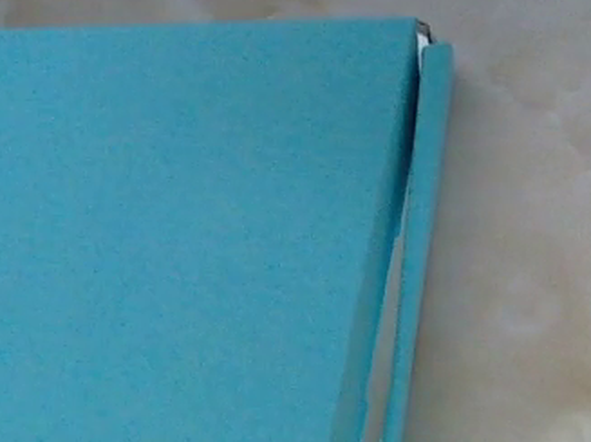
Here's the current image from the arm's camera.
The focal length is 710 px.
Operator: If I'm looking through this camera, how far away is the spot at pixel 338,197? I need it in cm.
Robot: Estimated at 15.9 centimetres.
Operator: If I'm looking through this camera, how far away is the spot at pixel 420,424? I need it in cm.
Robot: Estimated at 19.0 centimetres.
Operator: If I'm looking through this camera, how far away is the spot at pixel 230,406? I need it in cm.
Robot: Estimated at 15.2 centimetres.
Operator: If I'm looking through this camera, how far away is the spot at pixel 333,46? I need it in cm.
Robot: Estimated at 17.0 centimetres.
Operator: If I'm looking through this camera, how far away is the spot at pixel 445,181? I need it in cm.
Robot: Estimated at 19.0 centimetres.
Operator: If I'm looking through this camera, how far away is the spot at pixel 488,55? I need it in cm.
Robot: Estimated at 18.8 centimetres.
